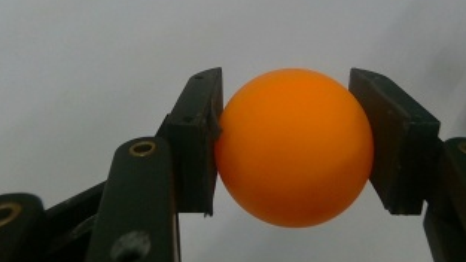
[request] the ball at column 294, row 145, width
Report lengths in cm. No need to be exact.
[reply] I'd say 4 cm.
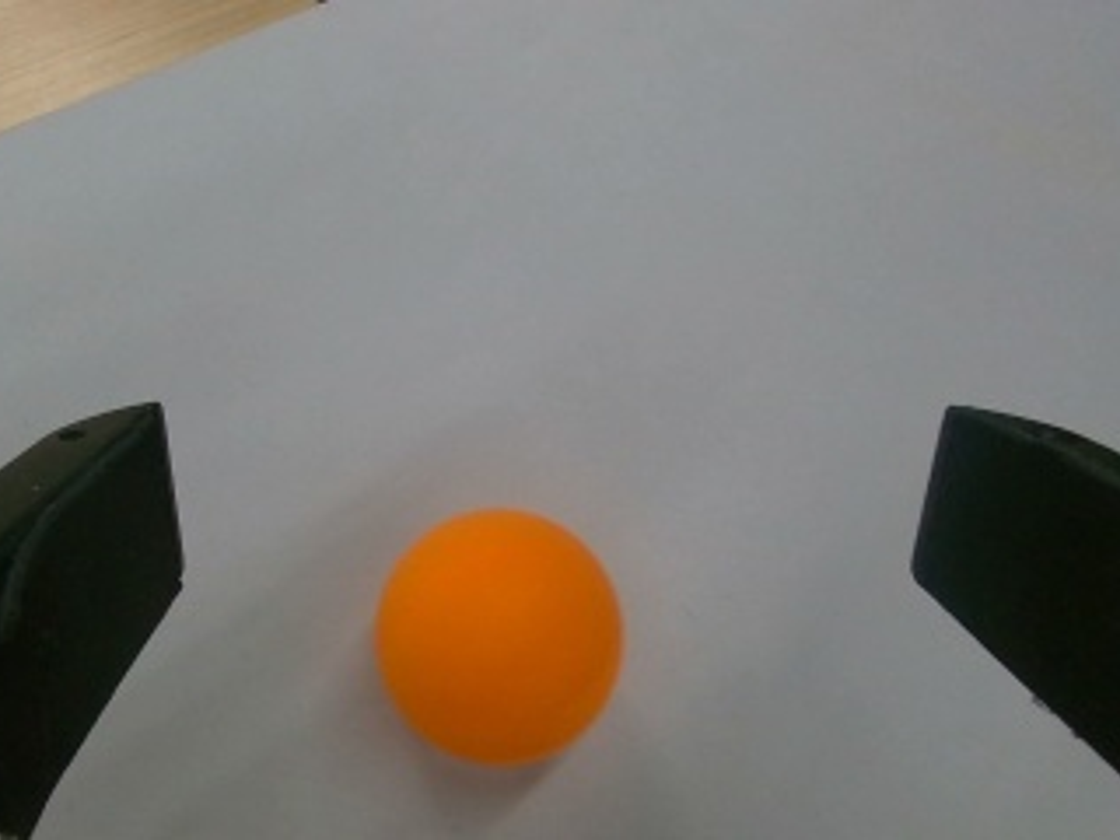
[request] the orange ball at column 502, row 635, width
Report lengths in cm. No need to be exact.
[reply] I'd say 4 cm.
